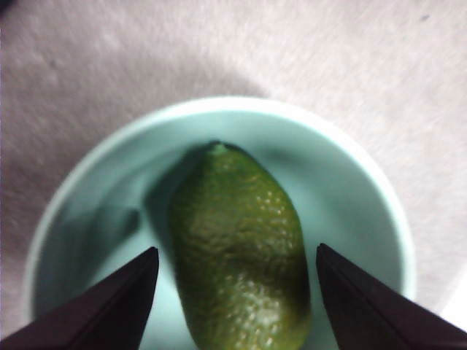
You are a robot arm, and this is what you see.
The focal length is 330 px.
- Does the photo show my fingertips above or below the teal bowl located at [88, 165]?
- The fingertips appear below the teal bowl located at [88, 165] in the photo.
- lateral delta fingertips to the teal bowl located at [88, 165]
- That's 0.046 m left.
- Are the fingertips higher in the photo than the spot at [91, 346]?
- Yes.
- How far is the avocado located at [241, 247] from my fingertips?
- About 0.018 m.
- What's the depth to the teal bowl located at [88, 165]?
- Looks like 0.099 m.
